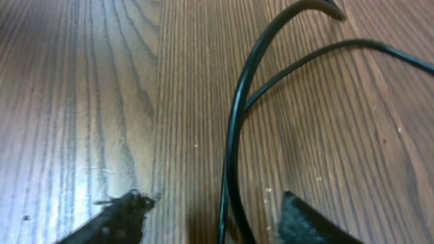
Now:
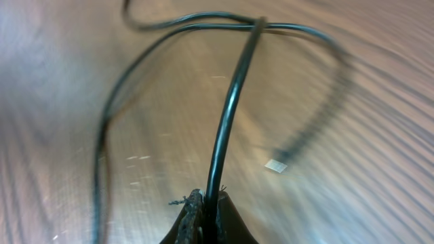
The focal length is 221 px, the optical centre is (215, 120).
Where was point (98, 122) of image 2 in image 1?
[227, 115]
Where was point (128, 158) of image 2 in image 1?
[263, 187]
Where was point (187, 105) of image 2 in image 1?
[354, 149]
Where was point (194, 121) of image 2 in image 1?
[361, 177]
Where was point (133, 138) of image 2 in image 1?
[273, 161]
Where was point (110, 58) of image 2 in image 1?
[254, 33]
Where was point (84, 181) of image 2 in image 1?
[198, 189]
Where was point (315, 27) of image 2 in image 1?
out of view
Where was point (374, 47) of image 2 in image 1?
out of view
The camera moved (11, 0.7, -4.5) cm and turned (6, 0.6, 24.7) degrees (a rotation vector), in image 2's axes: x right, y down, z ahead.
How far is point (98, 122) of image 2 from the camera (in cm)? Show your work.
In image 1: (227, 115)
Lens distortion: small
Corrected for the turn = (227, 115) rotated by (-6, -0.6, -24.7) degrees = (226, 133)
Disparity in x = 226 - 98 = 128 px
Pixels from centre = 226 - 215 = 11 px
Depth = (focal length · move right - pixels from centre · move ahead) / disparity = (221 · 11 - 11 · (-4.5)) / 128 = (2431 - (-49.5)) / 128 = 2480.5 / 128 = 19.4 cm
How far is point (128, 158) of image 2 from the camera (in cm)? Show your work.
In image 1: (263, 187)
Lens distortion: small
Corrected for the turn = (263, 187) rotated by (-6, -0.6, -24.7) degrees = (291, 185)
Disparity in x = 291 - 128 = 163 px
Pixels from centre = 291 - 215 = 76 px
Depth = (focal length · move right - pixels from centre · move ahead) / disparity = (221 · 11 - 76 · (-4.5)) / 163 = (2431 - (-342)) / 163 = 2773 / 163 = 17.0 cm
